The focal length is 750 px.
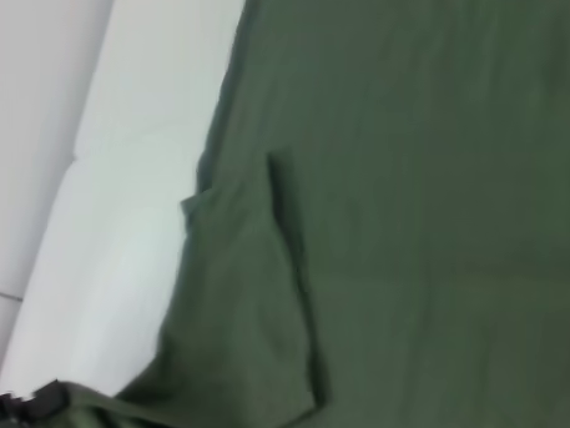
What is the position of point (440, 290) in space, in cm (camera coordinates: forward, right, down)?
(34.9, 7.2, 3.5)

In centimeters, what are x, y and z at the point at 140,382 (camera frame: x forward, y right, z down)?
(52.9, -10.0, 11.7)

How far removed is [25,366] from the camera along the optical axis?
2.472 ft

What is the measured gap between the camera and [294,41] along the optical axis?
532 millimetres

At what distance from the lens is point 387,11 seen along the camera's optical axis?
1.498 ft

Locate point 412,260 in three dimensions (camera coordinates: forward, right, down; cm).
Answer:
(37.0, 6.3, 2.3)

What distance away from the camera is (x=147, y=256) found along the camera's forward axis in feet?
2.011

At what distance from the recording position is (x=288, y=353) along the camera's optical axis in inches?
16.52

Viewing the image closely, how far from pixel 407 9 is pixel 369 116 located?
68 mm

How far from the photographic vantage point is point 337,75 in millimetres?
476

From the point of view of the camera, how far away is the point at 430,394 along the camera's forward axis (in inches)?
13.18

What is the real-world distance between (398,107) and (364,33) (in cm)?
7.5

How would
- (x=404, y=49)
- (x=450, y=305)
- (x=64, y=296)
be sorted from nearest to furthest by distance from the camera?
(x=450, y=305), (x=404, y=49), (x=64, y=296)

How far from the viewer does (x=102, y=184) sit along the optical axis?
29.28 inches

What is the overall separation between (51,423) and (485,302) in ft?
0.888

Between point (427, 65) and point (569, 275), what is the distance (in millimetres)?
158

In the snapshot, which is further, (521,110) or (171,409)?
(171,409)

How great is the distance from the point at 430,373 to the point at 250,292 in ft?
0.517

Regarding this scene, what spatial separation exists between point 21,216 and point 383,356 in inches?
23.38

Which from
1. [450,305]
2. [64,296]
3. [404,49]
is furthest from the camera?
[64,296]

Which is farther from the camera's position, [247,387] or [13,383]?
[13,383]

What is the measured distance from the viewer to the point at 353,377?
37.7 cm

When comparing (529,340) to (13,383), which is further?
(13,383)
